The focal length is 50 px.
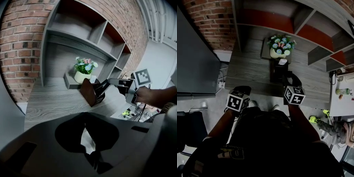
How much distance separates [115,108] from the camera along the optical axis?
1.288 feet

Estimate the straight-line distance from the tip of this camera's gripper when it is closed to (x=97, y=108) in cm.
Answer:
23.9

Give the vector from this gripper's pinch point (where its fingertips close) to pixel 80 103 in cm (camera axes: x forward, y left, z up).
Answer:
(19.6, 4.6, -4.2)

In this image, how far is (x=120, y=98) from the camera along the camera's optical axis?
57.2 cm

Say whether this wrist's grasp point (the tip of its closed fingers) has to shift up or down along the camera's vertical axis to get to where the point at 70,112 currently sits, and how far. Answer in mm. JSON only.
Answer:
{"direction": "down", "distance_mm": 70}

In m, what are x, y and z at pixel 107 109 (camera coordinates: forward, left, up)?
(0.351, -0.136, -0.152)

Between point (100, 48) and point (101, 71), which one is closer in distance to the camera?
point (100, 48)

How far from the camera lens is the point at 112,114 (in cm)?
33.2

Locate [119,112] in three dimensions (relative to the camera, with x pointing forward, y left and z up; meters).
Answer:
(0.772, -0.529, -0.408)

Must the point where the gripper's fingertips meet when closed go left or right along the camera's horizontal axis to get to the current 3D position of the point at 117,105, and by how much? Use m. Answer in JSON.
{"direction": "right", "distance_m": 0.267}

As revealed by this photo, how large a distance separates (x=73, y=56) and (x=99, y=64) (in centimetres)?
32.1

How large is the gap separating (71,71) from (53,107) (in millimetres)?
360

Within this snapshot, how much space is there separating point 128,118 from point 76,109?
1894 mm

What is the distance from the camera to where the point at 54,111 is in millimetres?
203

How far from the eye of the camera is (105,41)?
41.1cm

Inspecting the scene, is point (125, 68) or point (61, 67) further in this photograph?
point (125, 68)

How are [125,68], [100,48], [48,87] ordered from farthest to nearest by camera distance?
[125,68] > [100,48] > [48,87]

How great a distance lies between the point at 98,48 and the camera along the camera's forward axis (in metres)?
0.341

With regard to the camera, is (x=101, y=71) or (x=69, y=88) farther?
(x=101, y=71)

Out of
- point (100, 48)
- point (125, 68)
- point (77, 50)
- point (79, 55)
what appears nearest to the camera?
point (100, 48)

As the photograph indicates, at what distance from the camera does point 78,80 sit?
1.246 feet

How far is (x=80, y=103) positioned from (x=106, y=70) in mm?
497

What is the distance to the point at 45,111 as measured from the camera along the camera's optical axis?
184mm

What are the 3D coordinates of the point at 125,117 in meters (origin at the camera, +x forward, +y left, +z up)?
(1.339, -1.181, -0.897)

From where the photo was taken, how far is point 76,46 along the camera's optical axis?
32.5cm

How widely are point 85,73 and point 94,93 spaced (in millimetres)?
170

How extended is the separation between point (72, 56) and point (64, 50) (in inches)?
3.31
